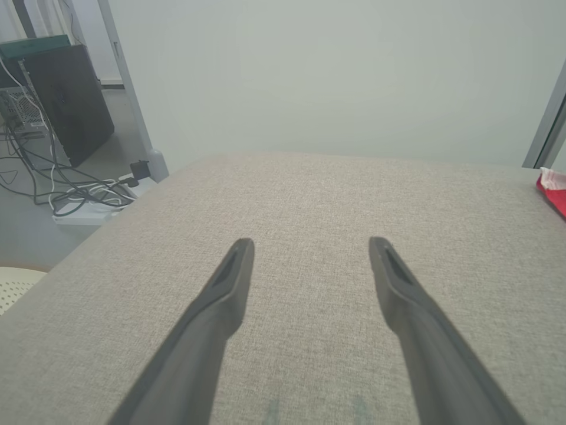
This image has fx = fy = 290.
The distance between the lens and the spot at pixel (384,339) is 176 mm.
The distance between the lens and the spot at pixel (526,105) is 555 mm.
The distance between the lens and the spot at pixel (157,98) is 747 mm.
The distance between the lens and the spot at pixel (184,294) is 227 mm.
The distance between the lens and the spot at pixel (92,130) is 1598 mm.
